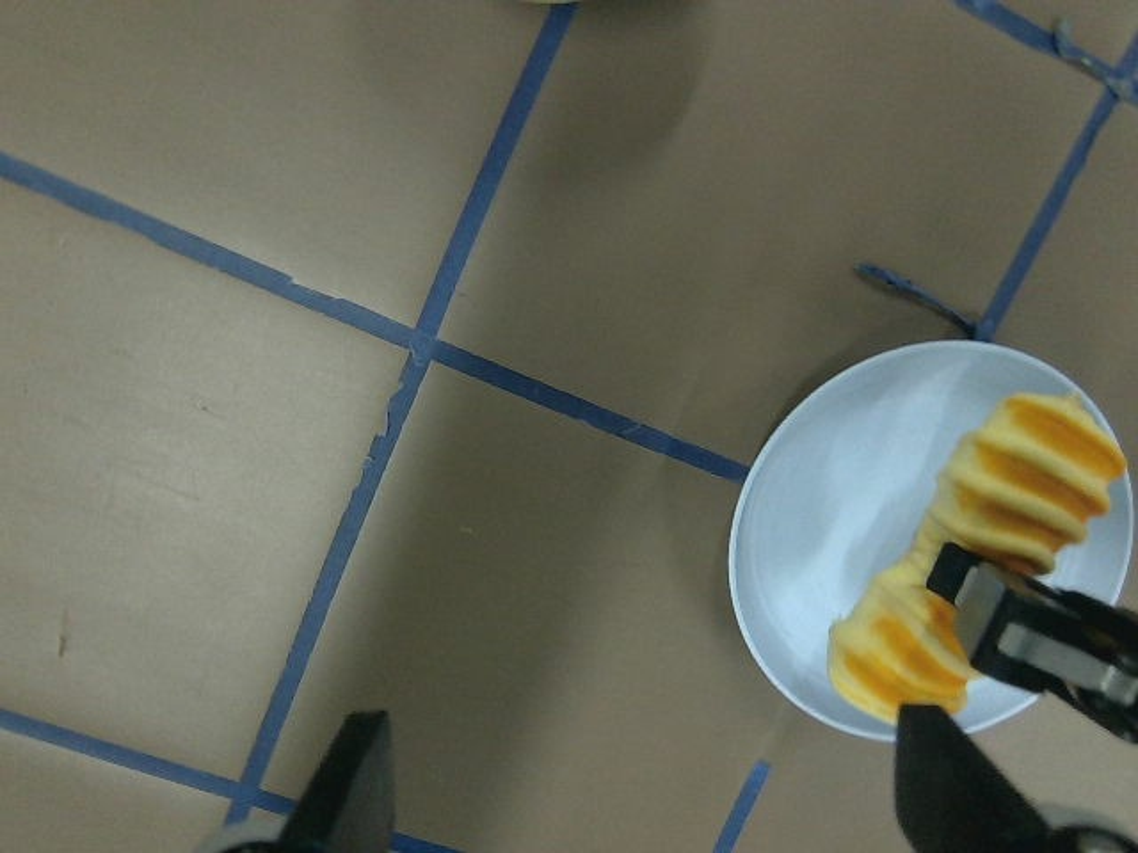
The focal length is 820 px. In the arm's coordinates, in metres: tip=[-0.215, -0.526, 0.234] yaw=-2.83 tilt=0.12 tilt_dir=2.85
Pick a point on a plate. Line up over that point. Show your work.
Plate: pixel (840, 487)
Spot straight below the gripper: (552, 464)
Gap right in the image ≈ 0.145 m
Gap up in the image ≈ -0.017 m
Image right, in the arm's axes = (cos(yaw), sin(yaw)) = (cos(-2.83), sin(-2.83)) = (-0.952, -0.307)
Image up, in the arm's axes = (-sin(yaw), cos(yaw)) = (0.307, -0.952)
Move = gap right × image right + gap up × image up = 0.145 × (-0.952, -0.307) + (-0.017) × (0.307, -0.952) = (-0.143, -0.028) m
Goal = tip + move = (-0.215, -0.526) + (-0.143, -0.028) = (-0.358, -0.554) m
Distance to move = √((-0.143)² + (-0.028)²) = 0.146 m
Lined up to begin with (within 0.02 m)? 0.146 ≥ 0.02, so no
